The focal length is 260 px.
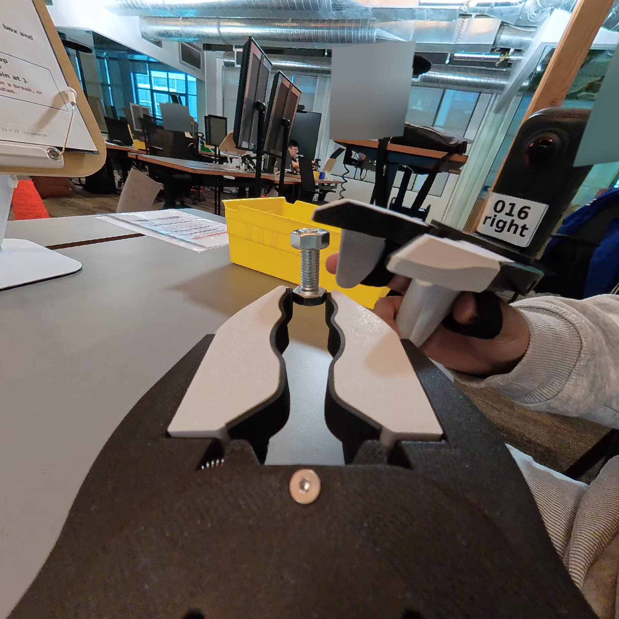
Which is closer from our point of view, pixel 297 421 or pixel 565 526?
pixel 297 421

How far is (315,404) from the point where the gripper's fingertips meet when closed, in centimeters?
12.0

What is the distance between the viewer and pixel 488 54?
3.99 metres

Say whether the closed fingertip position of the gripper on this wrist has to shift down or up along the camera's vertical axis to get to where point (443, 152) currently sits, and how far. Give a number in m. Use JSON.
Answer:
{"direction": "up", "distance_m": 0.811}

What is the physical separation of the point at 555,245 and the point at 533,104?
1.19 meters

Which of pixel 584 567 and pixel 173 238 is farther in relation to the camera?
pixel 173 238

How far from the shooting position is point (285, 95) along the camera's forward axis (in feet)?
4.04

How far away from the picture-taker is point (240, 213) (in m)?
0.40

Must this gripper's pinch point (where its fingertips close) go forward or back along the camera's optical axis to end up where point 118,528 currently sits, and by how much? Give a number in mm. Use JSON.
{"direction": "back", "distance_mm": 100}

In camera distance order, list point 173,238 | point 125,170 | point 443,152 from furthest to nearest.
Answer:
point 125,170 → point 443,152 → point 173,238

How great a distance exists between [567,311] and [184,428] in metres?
0.30

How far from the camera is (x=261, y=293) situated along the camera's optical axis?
0.39 meters

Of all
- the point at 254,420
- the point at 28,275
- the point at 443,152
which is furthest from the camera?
the point at 443,152

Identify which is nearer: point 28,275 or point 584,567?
point 584,567

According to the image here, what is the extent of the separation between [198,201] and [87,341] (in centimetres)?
495.5

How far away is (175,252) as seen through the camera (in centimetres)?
46.9

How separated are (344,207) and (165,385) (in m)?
0.12

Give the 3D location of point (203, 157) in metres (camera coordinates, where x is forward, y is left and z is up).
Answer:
(3.318, 1.357, 1.942)

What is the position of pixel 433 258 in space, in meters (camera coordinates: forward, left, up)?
(0.105, -0.050, 0.021)

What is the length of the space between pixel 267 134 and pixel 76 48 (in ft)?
21.30

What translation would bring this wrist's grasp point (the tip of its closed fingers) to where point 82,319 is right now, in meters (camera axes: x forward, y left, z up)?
(0.124, 0.233, -0.020)

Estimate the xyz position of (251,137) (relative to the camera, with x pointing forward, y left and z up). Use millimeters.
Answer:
(1073, 238, 712)

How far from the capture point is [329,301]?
11.6 centimetres

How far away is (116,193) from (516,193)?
5278mm

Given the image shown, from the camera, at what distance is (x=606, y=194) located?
5.429 feet

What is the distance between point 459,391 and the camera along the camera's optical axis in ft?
0.24

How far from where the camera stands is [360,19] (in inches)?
150.43
